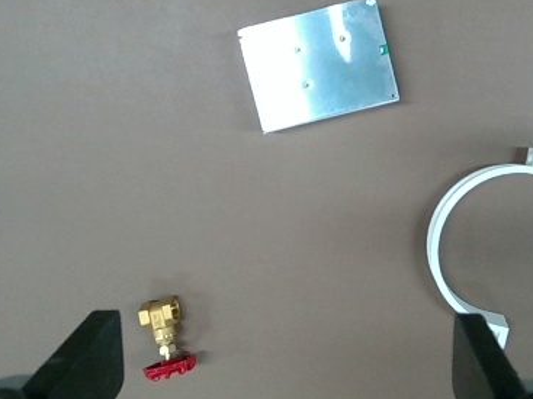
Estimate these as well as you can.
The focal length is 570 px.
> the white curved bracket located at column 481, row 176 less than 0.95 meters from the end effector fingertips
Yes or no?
Yes.
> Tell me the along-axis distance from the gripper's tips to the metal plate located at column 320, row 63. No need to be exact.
Around 36 centimeters.
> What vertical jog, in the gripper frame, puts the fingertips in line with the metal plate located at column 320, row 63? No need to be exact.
9 centimeters up.
